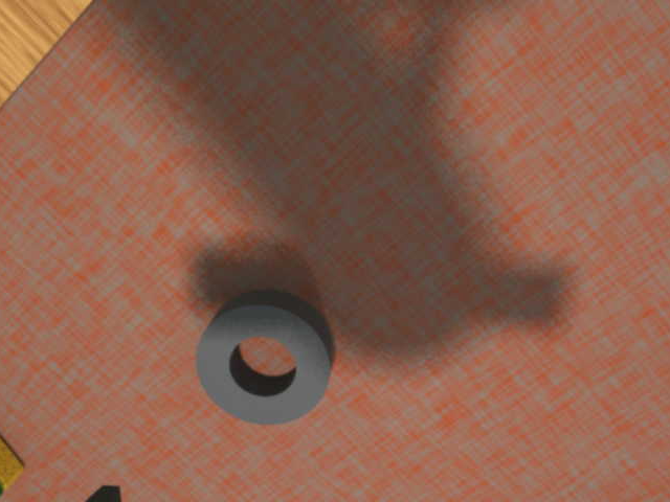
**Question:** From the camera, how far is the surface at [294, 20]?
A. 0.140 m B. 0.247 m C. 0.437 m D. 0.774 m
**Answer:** B

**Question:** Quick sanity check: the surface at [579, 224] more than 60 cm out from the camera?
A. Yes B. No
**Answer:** B

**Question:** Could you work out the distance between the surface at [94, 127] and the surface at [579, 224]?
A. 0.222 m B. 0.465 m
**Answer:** A

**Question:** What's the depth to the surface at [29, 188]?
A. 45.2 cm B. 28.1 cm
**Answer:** B

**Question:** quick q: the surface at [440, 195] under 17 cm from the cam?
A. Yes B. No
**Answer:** B

